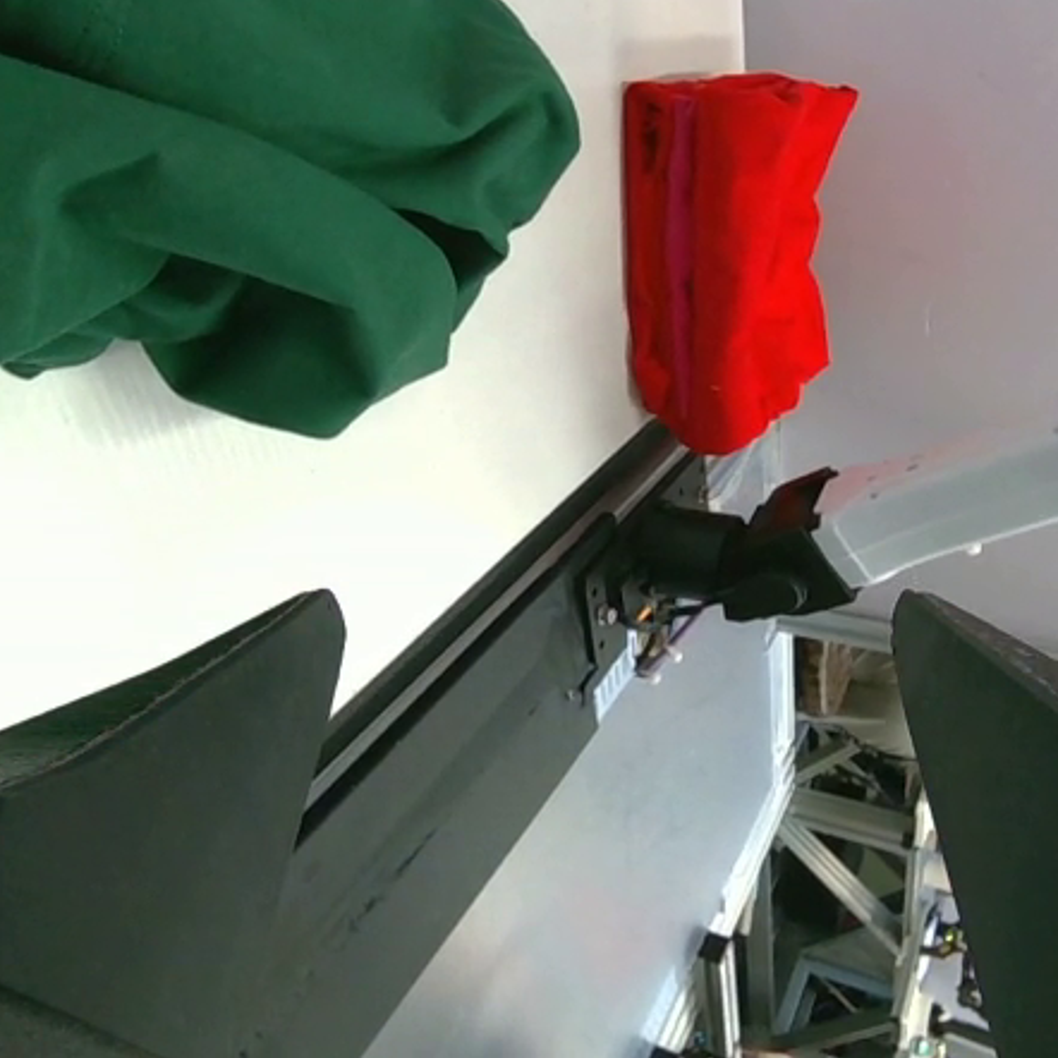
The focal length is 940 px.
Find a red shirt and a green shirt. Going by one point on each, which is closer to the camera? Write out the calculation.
Red shirt: pixel (726, 226), depth ≈ 57.6 cm
Green shirt: pixel (142, 128), depth ≈ 20.6 cm
Compare the depths: 20.6 < 57.6
Closer: green shirt
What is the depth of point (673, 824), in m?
0.788
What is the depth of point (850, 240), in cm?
80.5
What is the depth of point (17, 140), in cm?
18.9
